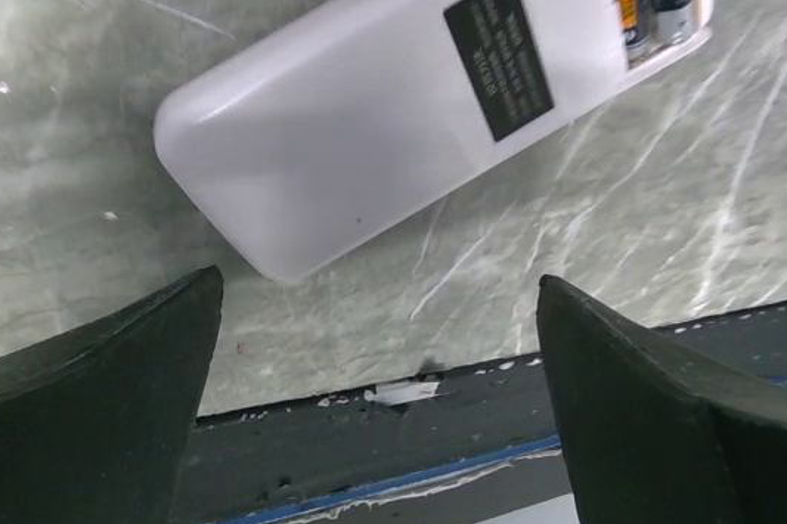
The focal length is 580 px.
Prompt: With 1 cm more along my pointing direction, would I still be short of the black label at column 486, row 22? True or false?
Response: True.

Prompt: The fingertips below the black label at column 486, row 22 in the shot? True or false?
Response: True.

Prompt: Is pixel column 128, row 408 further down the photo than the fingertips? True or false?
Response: True.

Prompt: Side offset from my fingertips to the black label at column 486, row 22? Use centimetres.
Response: right 2.3

